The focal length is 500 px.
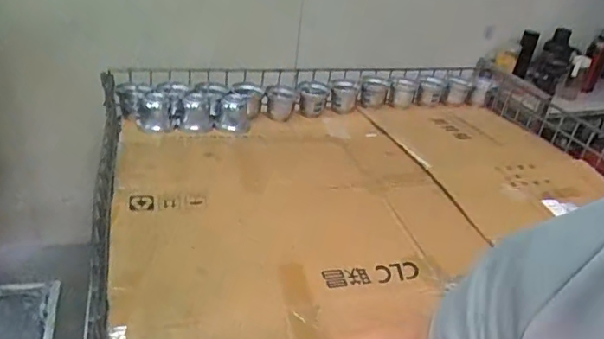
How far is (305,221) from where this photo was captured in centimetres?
94.5

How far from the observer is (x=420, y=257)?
2.967ft

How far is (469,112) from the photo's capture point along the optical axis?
4.662 ft

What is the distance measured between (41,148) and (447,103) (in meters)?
1.266

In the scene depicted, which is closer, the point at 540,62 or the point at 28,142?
the point at 28,142

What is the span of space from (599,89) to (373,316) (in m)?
1.553

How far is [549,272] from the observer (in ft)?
0.761

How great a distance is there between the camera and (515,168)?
1.153m

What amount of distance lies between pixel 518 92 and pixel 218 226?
105.1 centimetres

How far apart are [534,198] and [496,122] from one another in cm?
39.1

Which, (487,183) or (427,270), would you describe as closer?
(427,270)

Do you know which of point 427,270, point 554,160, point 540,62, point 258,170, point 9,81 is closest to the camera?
point 427,270

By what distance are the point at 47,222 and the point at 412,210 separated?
1.303 meters

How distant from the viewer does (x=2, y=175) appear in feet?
5.367

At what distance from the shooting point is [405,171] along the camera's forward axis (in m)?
1.152

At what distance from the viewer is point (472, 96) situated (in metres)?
1.452

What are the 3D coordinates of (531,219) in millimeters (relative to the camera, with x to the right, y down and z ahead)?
(498, 108, 1088)

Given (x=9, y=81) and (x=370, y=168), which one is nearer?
(x=370, y=168)

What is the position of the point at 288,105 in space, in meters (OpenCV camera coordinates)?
(-0.036, -0.175, 1.365)

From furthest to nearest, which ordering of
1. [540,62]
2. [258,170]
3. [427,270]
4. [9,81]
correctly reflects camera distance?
[540,62]
[9,81]
[258,170]
[427,270]

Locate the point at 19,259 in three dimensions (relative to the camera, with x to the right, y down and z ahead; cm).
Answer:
(-98.2, 31.1, 174.4)

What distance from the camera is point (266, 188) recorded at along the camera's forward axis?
1015 millimetres

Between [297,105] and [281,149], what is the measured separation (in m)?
0.212
